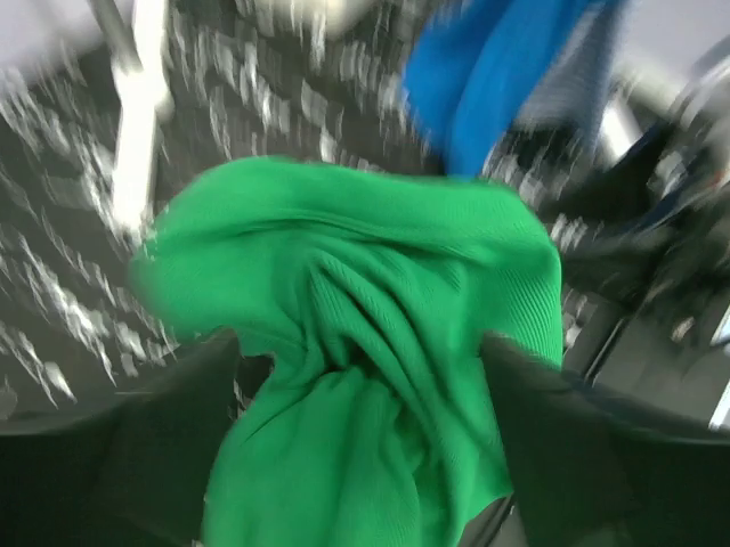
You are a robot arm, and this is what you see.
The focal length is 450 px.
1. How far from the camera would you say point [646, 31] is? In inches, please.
Around 25 in.
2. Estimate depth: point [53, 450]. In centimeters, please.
Around 6 cm.
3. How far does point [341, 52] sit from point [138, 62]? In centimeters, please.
Around 24 cm.
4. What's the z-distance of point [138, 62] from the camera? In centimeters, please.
Around 49 cm.
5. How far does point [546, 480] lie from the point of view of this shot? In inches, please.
Around 4 in.
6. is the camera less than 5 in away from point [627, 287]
Nope.
